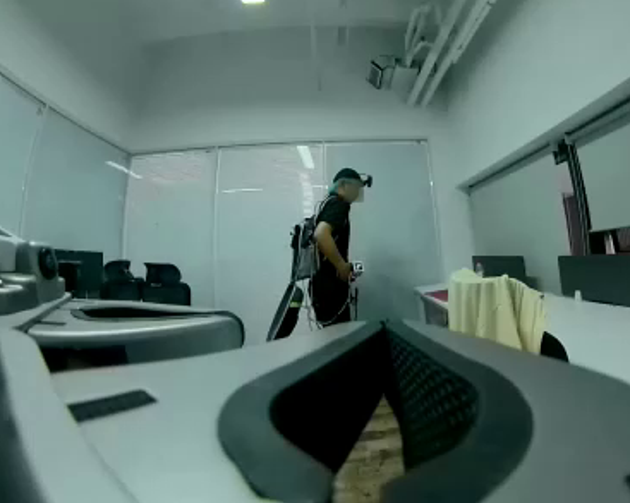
(1) What is the distance between the camera and point (184, 40) (metres)?
Solution: 2.811 metres
(2) I'm trying to tell which is farther from the camera, point (618, 117) or point (213, 155).
Solution: point (213, 155)
(3) Tell me how far into the scene point (332, 163) sits, measured from the camera. (Unit: metres)
Solution: 2.620 metres
(4) How far back is point (557, 115) relative to point (577, 100), as seen by the camera (metres)?
Solution: 0.177 metres
(5) Distance from camera to point (570, 19): does it exceed 0.3 metres? Write 1 for yes and 0 for no.
Solution: 1
